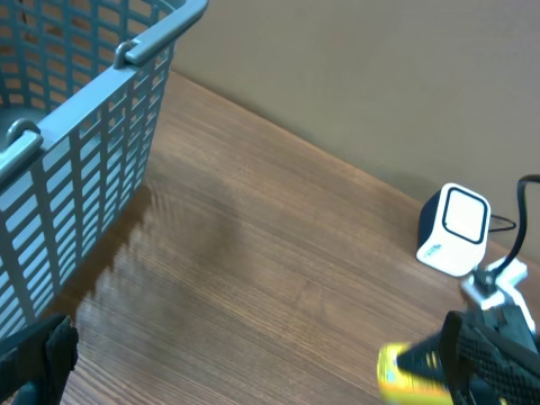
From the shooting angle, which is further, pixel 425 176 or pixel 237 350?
pixel 425 176

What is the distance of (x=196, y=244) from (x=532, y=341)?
36.9 centimetres

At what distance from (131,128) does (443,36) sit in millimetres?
455

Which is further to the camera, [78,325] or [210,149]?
[210,149]

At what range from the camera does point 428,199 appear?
704mm

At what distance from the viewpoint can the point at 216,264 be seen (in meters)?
0.480

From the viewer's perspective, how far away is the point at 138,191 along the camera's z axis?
51.5 cm

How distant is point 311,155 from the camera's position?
682mm

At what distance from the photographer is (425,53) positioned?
54.8 cm

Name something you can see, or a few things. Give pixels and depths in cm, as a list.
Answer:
- white scanner (456, 228): 57.0 cm

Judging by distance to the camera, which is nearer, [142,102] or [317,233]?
[142,102]

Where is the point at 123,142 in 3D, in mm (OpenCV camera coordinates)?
(-135, -55, 329)

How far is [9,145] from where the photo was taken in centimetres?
16.9

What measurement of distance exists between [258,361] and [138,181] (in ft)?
0.871

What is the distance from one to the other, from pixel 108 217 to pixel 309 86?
41.8 cm

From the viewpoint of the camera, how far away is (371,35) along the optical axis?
0.561 meters

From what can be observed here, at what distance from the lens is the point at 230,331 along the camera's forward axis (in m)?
0.432

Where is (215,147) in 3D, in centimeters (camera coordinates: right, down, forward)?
(-9.3, -9.3, 61.8)
